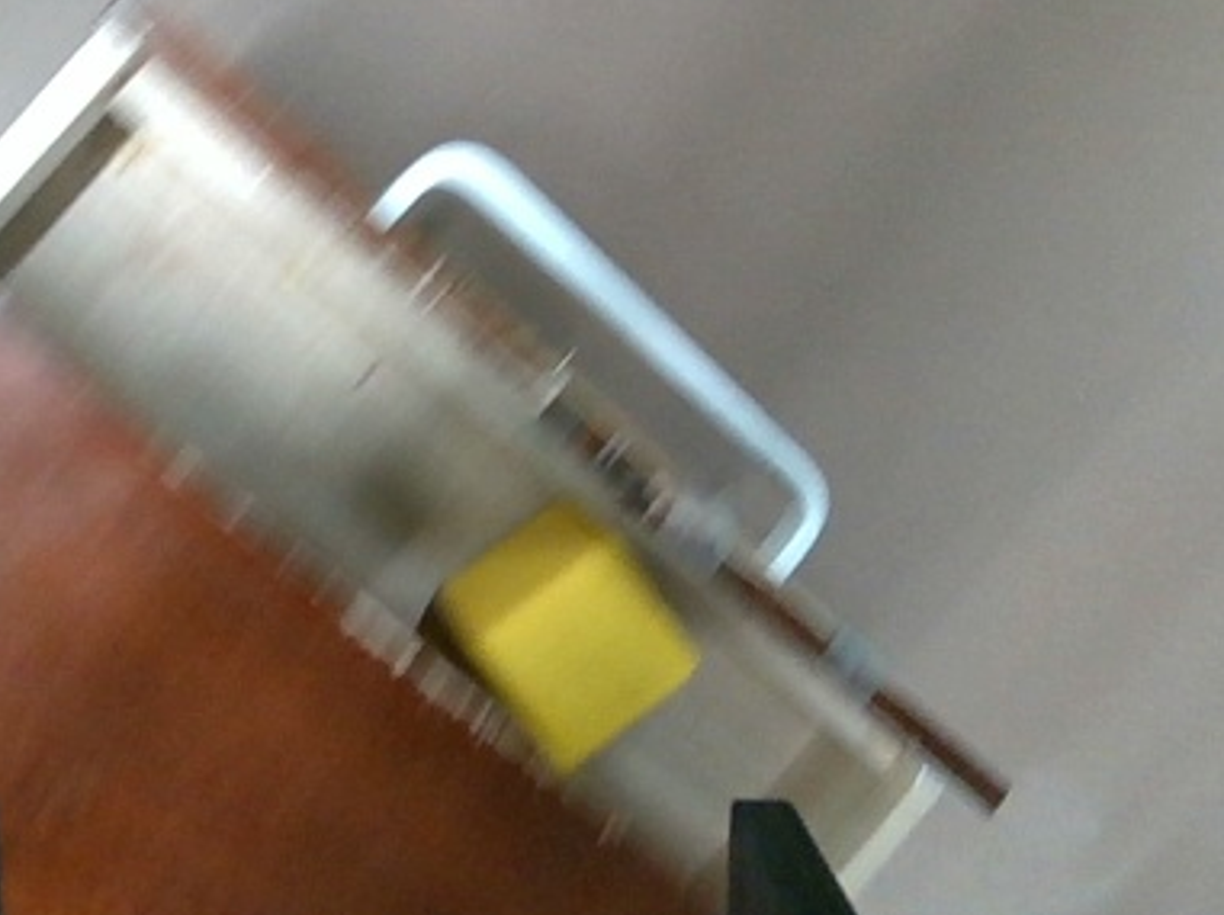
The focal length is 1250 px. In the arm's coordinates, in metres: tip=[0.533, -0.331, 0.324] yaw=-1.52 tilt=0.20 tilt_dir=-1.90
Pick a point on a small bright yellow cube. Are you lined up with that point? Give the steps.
Small bright yellow cube: pixel (557, 618)
Spot straight below the gripper: (297, 548)
Error right in the image ≈ 0.072 m
Error up in the image ≈ -0.038 m
Image right, in the arm's axes = (cos(yaw), sin(yaw)) = (cos(-1.52), sin(-1.52)) = (0.051, -0.999)
Image up, in the arm's axes = (-sin(yaw), cos(yaw)) = (0.999, 0.051)
Move = error right · image right + error up · image up = 0.072 · (0.051, -0.999) + (-0.038) · (0.999, 0.051) = (-0.034, -0.074) m
Target = tip + move = (0.533, -0.331) + (-0.034, -0.074) = (0.499, -0.405) m
Distance to move = √((-0.034)² + (-0.074)²) = 0.081 m
Lined up (within 0.02 m)? 0.081 ≥ 0.02, so no
